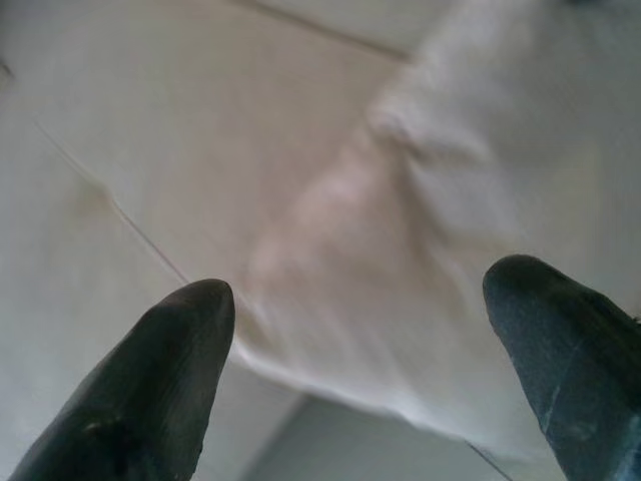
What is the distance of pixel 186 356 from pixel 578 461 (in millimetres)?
70

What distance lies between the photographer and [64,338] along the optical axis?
0.389 meters

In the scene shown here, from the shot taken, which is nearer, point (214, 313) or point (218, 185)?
point (214, 313)

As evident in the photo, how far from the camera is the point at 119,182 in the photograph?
0.424 meters

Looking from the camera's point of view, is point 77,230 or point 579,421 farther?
point 77,230

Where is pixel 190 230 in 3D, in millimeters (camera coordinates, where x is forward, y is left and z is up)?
(357, 115, 11)

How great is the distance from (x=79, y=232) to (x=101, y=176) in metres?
0.066

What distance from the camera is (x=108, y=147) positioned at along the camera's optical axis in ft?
1.477

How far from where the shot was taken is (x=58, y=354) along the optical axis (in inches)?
15.20

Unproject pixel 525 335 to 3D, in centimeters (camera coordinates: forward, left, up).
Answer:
(8.5, -4.3, -1.9)

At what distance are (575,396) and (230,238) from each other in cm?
28.1

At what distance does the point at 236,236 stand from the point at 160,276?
0.092m

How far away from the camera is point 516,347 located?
89 mm

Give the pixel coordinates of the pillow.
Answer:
(421, 229)

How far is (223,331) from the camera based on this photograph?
0.094 metres

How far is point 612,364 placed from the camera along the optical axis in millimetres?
62

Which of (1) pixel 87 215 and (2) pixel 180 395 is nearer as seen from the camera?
(2) pixel 180 395

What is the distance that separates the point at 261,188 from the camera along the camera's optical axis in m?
0.326
